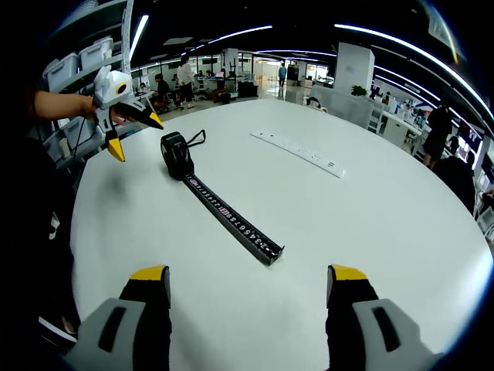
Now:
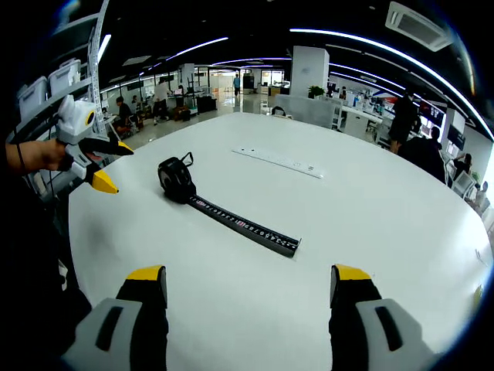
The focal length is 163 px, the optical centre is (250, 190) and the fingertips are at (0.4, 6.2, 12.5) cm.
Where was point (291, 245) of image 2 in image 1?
[270, 251]
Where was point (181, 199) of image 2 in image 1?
[177, 175]
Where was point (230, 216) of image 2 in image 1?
[216, 201]
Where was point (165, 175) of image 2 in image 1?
[164, 148]
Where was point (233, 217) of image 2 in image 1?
[219, 203]
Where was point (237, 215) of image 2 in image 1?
[223, 201]
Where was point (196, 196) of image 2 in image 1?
[192, 174]
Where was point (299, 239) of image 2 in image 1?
[282, 247]
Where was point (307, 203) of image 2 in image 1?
[313, 203]
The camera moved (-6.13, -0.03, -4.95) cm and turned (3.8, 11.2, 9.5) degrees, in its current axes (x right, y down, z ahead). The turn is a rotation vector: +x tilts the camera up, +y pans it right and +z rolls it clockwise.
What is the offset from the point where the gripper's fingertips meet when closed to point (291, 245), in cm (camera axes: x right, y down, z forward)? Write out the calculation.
Match in image 1: (270, 251)
Lens distortion: small
Without the rotation = (270, 251) rotated by (-3.8, -11.2, -9.5) degrees = (249, 261)
Disparity in x = 249 - 291 = -42 px
Pixels from centre = 249 - 250 = -1 px
Depth = (focal length × move right - pixels from centre × move ahead) / disparity = (163 × (-6.13) - (-1) × (-4.95)) / (-42) = (-999.19 - 4.95) / (-42) = -1004.14 / (-42) = 23.9 cm
Right of the camera ≈ 6.4 cm
Down from the camera ≈ 8.5 cm
From the fingertips = (right, down, depth) - fingertips = (6.4, 8.5, 23.9) - (0.4, 6.2, 12.5) = (6.0, 2.3, 11.4) cm
Between the fingers? no
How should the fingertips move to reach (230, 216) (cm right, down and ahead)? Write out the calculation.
Match in image 1: (216, 201)
Lens distortion: small
Without the rotation = (216, 201) rotated by (-3.8, -11.2, -9.5) degrees = (184, 222)
Disparity in x = 184 - 230 = -46 px
Pixels from centre = 184 - 250 = -66 px
Depth = (focal length × move right - pixels from centre × move ahead) / disparity = (163 × (-6.13) - (-66) × (-4.95)) / (-46) = (-999.19 - 326.7) / (-46) = -1325.89 / (-46) = 28.8 cm
Right of the camera = (x - centre x) × depth / focal length = (230 - 250) × 28.8 / 163 = -3.5 cm
Down from the camera = (y - centre y) × depth / focal length = (216 - 190) × 28.8 / 163 = 4.6 cm
From the fingertips = (right, down, depth) - fingertips = (-3.5, 4.6, 28.8) - (0.4, 6.2, 12.5) = (-3.9, -1.6, 16.3) cm
Between the fingers? no
